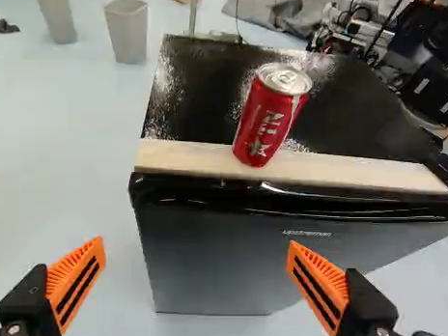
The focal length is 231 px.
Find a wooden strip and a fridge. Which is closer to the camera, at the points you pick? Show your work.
Wooden strip: pixel (362, 174), depth ≈ 30.9 cm
Fridge: pixel (213, 276), depth ≈ 50.1 cm
Depths: 30.9 < 50.1
Closer to the camera: wooden strip
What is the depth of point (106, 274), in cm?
95.0
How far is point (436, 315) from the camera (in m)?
1.03
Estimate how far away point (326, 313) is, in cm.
12.9
